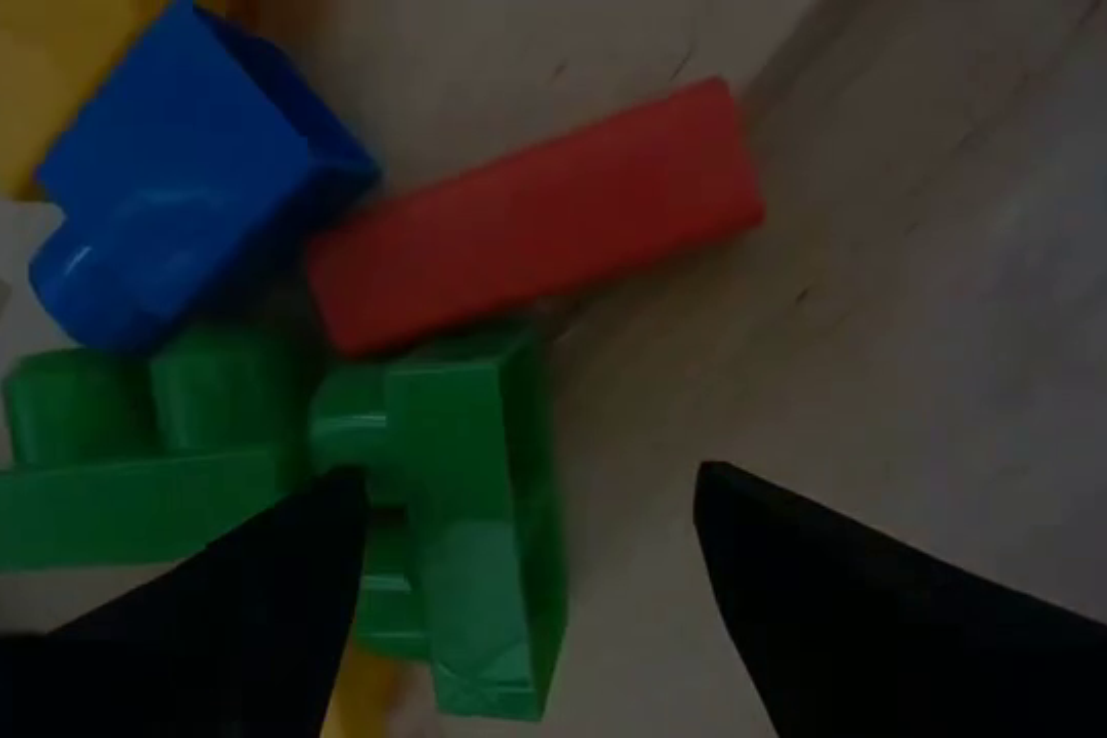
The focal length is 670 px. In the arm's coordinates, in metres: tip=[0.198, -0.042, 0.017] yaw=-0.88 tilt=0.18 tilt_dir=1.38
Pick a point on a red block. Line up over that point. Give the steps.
Red block: at (587, 206)
Going straight down, the gripper lands at: (538, 481)
Offset right in the picture ≈ 0.007 m
Offset up in the picture ≈ 0.046 m
Picture right, in the arm's axes = (cos(yaw), sin(yaw)) = (cos(-0.88), sin(-0.88)) = (0.637, -0.771)
Picture up, in the arm's axes = (-sin(yaw), cos(yaw)) = (0.771, 0.637)
Move = offset right × picture right + offset up × picture up = 0.007 × (0.637, -0.771) + 0.046 × (0.771, 0.637) = (0.040, 0.024) m
Target = tip + move = (0.198, -0.042) + (0.040, 0.024) = (0.238, -0.018) m
Distance to move = √(0.040² + 0.024²) = 0.047 m
Already lined up (within 0.02 m)? 0.047 ≥ 0.02, so no
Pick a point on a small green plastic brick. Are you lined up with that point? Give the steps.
Small green plastic brick: at (437, 419)
Going straight down, the gripper lands at: (538, 481)
Offset right in the picture ≈ -0.016 m
Offset up in the picture ≈ 0.012 m
Picture right, in the arm's axes = (cos(yaw), sin(yaw)) = (cos(-0.88), sin(-0.88)) = (0.637, -0.771)
Picture up, in the arm's axes = (-sin(yaw), cos(yaw)) = (0.771, 0.637)
Move = offset right × picture right + offset up × picture up = -0.016 × (0.637, -0.771) + 0.012 × (0.771, 0.637) = (-0.001, 0.020) m
Target = tip + move = (0.198, -0.042) + (-0.001, 0.020) = (0.197, -0.022) m
Distance to move = √((-0.001)² + 0.020²) = 0.02002 m
Lined up (within 0.02 m)? 0.02002 ≥ 0.02, so no
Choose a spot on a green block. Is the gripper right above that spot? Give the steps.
Green block: at (158, 452)
Going straight down, the gripper lands at: (538, 481)
Offset right in the picture ≈ -0.069 m
Offset up in the picture ≈ 0.003 m
Picture right, in the arm's axes = (cos(yaw), sin(yaw)) = (cos(-0.88), sin(-0.88)) = (0.637, -0.771)
Picture up, in the arm's axes = (-sin(yaw), cos(yaw)) = (0.771, 0.637)
Move = offset right × picture right + offset up × picture up = -0.069 × (0.637, -0.771) + 0.003 × (0.771, 0.637) = (-0.042, 0.055) m
Target = tip + move = (0.198, -0.042) + (-0.042, 0.055) = (0.156, 0.013) m
Distance to move = √((-0.042)² + 0.055²) = 0.069 m
Lined up (within 0.02 m)? 0.069 ≥ 0.02, so no
